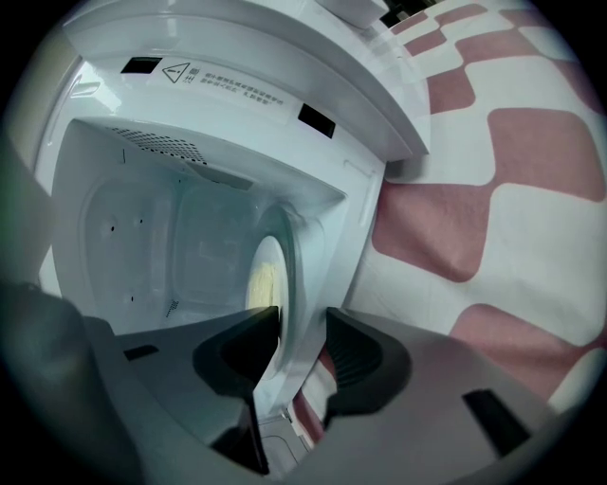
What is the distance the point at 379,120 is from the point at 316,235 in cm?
8.8

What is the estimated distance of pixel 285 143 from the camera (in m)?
0.062

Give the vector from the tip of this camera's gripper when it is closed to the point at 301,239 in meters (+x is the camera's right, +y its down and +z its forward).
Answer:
(0.004, -0.053, 0.025)

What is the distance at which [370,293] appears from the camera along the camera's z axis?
11.0 centimetres

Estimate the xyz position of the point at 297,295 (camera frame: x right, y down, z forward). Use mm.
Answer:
(-6, 46, 112)

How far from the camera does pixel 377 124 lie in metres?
0.064

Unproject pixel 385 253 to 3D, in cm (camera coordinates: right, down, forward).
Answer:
(6.5, 1.2, 10.6)

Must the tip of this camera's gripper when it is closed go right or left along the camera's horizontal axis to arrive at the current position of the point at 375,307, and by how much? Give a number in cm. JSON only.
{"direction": "right", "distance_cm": 6.4}

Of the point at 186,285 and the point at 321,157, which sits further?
the point at 186,285

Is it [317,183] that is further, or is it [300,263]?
[300,263]

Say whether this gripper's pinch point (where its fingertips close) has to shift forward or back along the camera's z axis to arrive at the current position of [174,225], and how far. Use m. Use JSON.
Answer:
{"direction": "forward", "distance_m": 0.121}

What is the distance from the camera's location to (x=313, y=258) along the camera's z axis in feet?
0.362

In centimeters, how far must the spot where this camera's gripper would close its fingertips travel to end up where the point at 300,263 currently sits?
3.7

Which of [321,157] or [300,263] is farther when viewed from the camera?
[300,263]

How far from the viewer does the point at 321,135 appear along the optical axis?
69mm

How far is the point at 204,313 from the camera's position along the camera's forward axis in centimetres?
27.0

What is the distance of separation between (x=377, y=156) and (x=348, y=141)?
0.030m

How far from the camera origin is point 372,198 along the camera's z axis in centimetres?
9.7

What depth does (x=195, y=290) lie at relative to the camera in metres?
0.279

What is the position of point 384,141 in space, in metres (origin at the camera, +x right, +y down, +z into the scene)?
(0.052, -0.063, 0.075)

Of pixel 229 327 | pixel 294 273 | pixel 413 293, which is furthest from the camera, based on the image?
pixel 294 273

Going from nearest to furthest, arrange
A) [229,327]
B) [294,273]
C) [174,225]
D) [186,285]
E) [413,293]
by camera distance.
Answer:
[229,327]
[413,293]
[294,273]
[174,225]
[186,285]

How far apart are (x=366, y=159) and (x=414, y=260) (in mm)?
78

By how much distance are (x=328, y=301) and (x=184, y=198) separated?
0.309 meters

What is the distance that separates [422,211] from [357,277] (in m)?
0.077

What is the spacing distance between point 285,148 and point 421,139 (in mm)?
81

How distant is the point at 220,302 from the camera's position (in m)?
0.305
